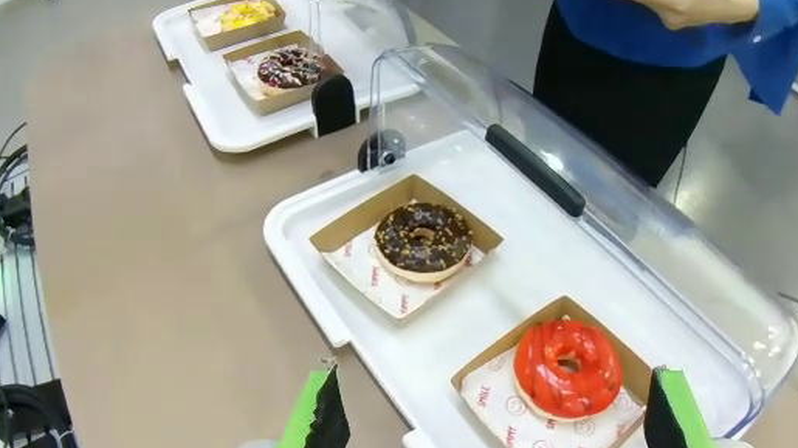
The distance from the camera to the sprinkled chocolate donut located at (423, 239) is 0.54 meters.
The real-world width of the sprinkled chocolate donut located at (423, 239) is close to 0.09 meters.
